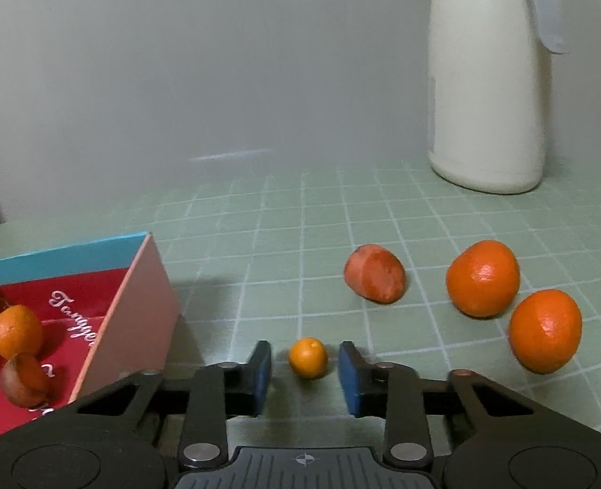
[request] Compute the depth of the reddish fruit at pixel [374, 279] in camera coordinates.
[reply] About 18.8 centimetres from the camera.
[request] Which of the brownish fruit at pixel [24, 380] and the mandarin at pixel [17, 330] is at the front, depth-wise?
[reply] The brownish fruit sits closer.
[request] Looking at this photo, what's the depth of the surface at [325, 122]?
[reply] It's roughly 40.2 centimetres from the lens.
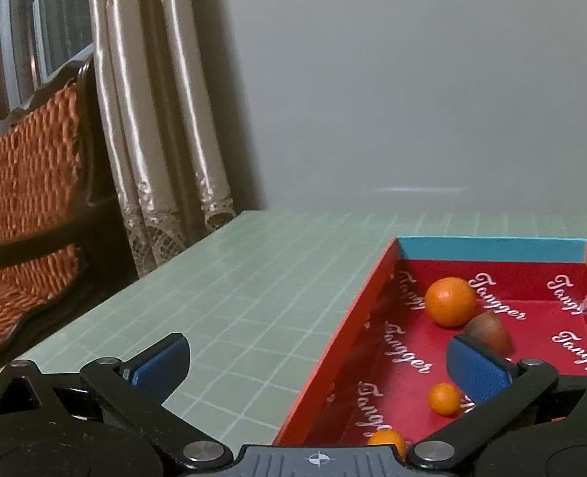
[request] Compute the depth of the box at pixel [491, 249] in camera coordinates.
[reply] About 28.5 centimetres from the camera.
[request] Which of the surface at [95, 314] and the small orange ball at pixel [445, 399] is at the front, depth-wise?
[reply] The small orange ball at pixel [445, 399] sits closer.
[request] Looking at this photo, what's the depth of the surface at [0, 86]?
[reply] It's roughly 138.6 centimetres from the lens.
